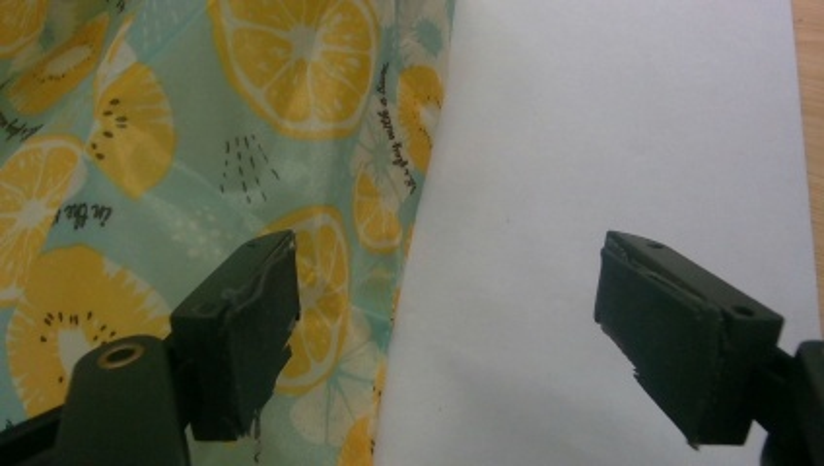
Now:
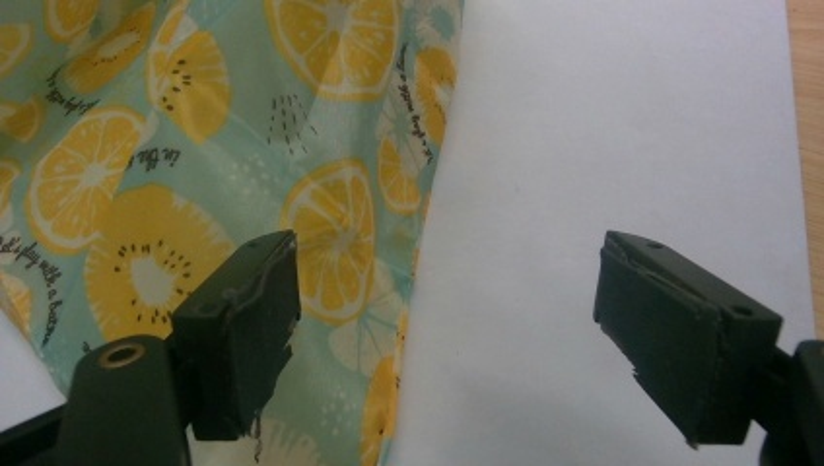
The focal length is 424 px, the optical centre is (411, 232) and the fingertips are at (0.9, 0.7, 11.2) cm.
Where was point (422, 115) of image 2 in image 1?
[405, 142]
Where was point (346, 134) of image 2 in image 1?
[314, 177]
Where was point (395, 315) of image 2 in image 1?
[371, 368]
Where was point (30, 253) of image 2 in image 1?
out of view
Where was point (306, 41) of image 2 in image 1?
[266, 73]
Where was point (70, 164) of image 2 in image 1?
[6, 200]
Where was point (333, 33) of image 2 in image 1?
[299, 62]
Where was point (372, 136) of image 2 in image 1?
[344, 176]
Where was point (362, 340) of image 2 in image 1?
[331, 404]
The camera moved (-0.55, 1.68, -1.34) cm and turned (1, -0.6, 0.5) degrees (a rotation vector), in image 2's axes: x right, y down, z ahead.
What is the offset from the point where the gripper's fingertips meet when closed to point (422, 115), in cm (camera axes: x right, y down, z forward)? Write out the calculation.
Match in image 1: (405, 142)
Lens distortion: small
Corrected for the turn = (405, 142) rotated by (-1, 0.6, -0.5) degrees = (409, 150)
Parallax in y = 150 - 115 = 35 px
Pixels from centre = 150 - 232 = -82 px
Depth = (focal length * move down - pixels from centre * move ahead) / parallax = (424 * 1.68 - (-82) * (-1.34)) / 35 = (712.32 - 109.88) / 35 = 602.44 / 35 = 17.2 cm
Right of the camera = (x - centre x) * depth / focal length = (422 - 411) * 17.2 / 424 = 0.4 cm
Down from the camera = (y - centre y) * depth / focal length = (115 - 232) * 17.2 / 424 = -4.7 cm
Offset = (right, down, depth) - fingertips = (0.4, -4.7, 17.2) - (0.9, 0.7, 11.2) = (-0.5, -5.4, 6.0) cm
Would closing now pinch that exact spot? no
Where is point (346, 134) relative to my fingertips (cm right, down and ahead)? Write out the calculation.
Match in image 1: (314, 177)
Lens distortion: small
Corrected for the turn = (314, 177) rotated by (-1, 0.6, -0.5) degrees = (318, 185)
Parallax in y = 185 - 134 = 51 px
Pixels from centre = 185 - 232 = -47 px
Depth = (focal length * move down - pixels from centre * move ahead) / parallax = (424 * 1.68 - (-47) * (-1.34)) / 51 = (712.32 - 62.98) / 51 = 649.34 / 51 = 12.7 cm
Right of the camera = (x - centre x) * depth / focal length = (346 - 411) * 12.7 / 424 = -1.9 cm
Down from the camera = (y - centre y) * depth / focal length = (134 - 232) * 12.7 / 424 = -2.9 cm
Offset = (right, down, depth) - fingertips = (-1.9, -2.9, 12.7) - (0.9, 0.7, 11.2) = (-2.8, -3.6, 1.5) cm
Would closing now pinch that exact spot? no
